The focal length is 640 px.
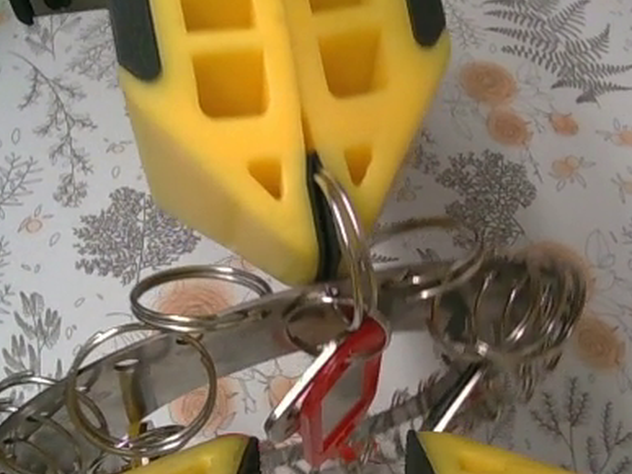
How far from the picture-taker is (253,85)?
0.097m

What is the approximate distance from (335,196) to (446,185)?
0.954ft

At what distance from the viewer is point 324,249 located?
9.5cm

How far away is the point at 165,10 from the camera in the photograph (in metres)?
0.091

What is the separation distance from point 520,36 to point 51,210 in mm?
337

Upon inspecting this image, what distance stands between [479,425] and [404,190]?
0.137m

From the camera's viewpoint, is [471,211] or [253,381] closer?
[253,381]

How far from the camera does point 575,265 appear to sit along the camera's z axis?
35.0 centimetres

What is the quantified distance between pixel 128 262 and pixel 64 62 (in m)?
0.154

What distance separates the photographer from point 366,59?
0.101 metres

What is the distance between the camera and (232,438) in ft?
0.288

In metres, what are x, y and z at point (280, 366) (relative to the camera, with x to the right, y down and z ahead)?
(-0.017, 0.061, 0.303)

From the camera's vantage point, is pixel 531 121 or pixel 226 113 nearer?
pixel 226 113

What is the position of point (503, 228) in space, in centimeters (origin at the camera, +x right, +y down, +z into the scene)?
(10.7, -0.5, 36.0)

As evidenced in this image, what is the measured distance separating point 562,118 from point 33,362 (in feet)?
1.123

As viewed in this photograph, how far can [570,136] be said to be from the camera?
404 millimetres

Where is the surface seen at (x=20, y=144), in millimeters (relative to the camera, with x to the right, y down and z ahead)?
(-167, -52, 359)

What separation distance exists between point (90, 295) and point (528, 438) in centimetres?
22.0

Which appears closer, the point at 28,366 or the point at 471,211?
the point at 28,366

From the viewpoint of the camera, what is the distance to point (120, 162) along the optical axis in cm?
36.0

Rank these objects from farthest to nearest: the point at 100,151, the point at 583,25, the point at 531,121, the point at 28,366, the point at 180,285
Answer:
the point at 583,25 > the point at 531,121 > the point at 100,151 > the point at 180,285 > the point at 28,366

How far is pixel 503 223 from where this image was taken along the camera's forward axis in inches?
14.26

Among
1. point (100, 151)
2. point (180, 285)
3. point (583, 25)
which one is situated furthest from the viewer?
point (583, 25)
